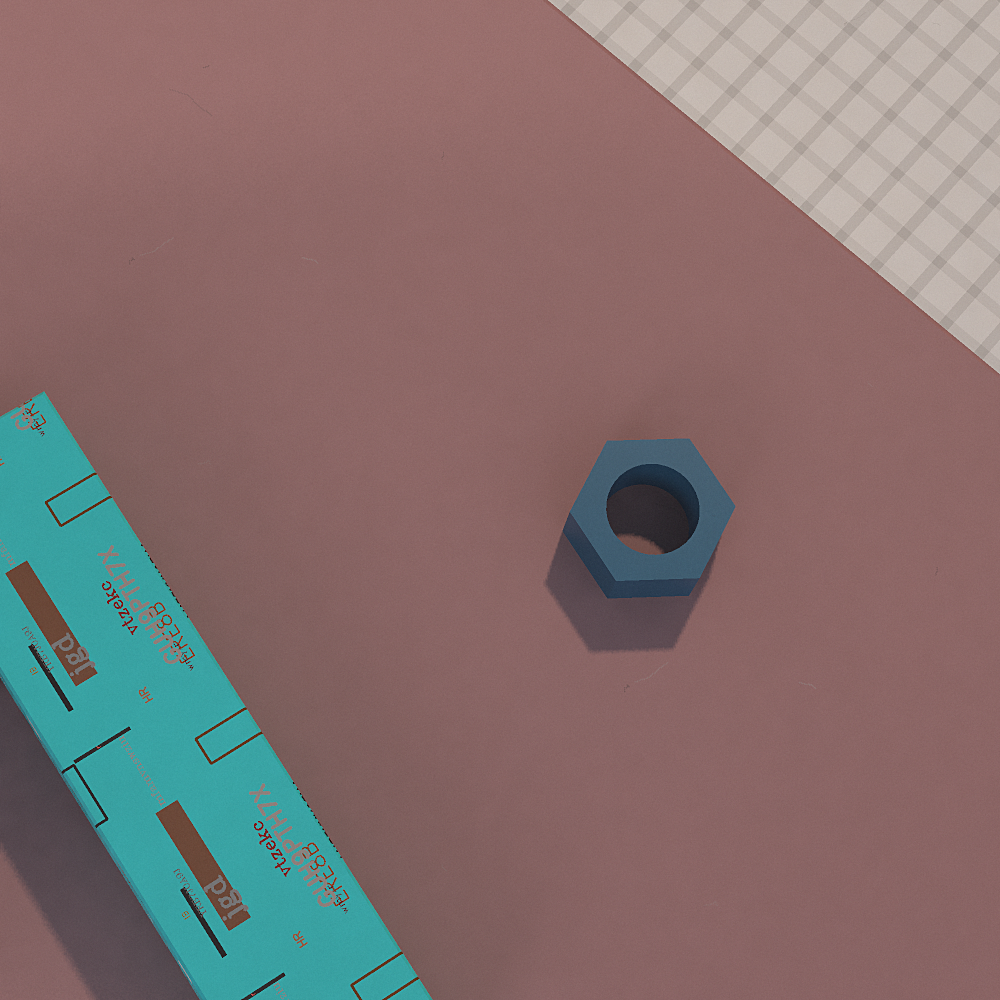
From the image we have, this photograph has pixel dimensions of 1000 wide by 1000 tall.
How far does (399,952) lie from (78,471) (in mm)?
148

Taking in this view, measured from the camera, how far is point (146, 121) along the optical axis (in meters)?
0.76

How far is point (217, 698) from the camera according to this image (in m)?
0.68

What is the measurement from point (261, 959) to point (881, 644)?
0.19 metres

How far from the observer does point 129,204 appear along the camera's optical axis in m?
0.75

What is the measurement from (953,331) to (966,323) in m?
0.01

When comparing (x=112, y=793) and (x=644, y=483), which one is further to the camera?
(x=644, y=483)

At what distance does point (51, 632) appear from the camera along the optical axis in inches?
26.97

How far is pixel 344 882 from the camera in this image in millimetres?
674

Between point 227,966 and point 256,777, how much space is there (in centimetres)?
4.7

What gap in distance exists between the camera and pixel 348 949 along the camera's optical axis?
670 millimetres

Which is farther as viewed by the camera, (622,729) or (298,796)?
(622,729)

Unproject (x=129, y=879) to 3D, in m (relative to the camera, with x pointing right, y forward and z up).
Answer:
(-0.091, 0.671, -0.094)

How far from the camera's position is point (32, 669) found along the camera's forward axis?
2.238 ft

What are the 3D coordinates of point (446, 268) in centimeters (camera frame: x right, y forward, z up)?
(-1.5, 75.5, 6.4)

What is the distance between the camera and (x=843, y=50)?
1.83 meters

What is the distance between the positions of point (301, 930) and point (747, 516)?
171 millimetres

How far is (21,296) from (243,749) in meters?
0.15

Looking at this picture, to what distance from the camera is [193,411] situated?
2.423ft

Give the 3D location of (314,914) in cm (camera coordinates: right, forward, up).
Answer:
(-4.6, 67.1, -10.2)
